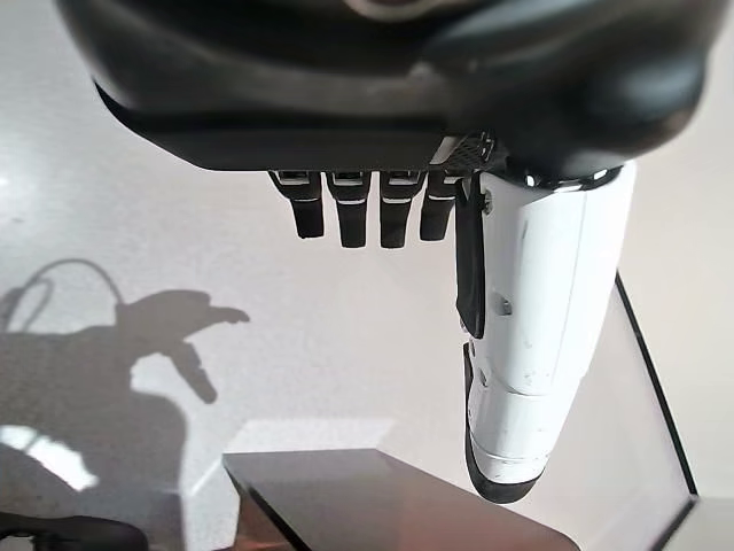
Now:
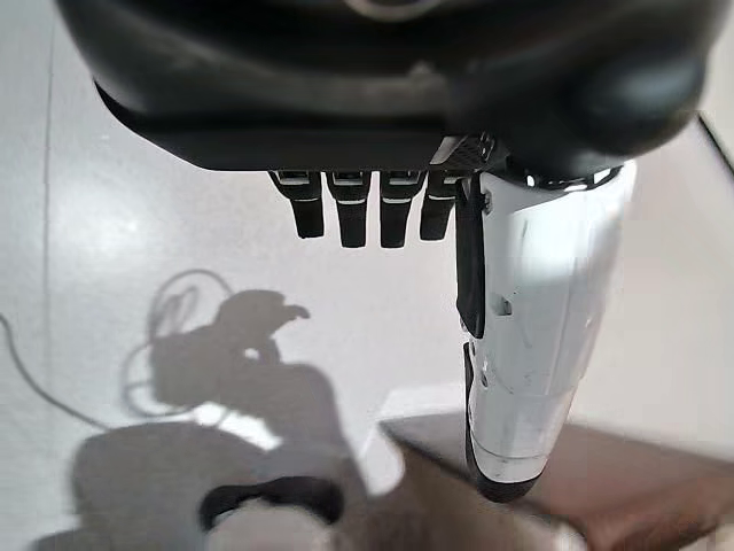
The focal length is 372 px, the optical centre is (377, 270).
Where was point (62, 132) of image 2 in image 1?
out of view
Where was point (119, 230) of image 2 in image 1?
out of view
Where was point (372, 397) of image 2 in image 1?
[222, 425]
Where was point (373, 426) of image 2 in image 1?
[218, 459]
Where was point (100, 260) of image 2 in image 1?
out of view
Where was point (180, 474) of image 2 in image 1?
out of view
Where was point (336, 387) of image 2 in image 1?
[181, 408]
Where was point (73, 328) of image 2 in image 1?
out of view
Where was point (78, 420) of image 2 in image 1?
out of view
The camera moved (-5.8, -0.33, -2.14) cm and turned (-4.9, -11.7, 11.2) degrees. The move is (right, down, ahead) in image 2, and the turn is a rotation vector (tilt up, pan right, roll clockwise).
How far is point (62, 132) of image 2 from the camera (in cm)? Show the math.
In image 1: out of view, so can't triangulate
Depth by eye ≈ 58.0 cm
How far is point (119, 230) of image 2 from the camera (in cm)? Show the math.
In image 1: out of view, so can't triangulate
Depth by eye ≈ 57.1 cm
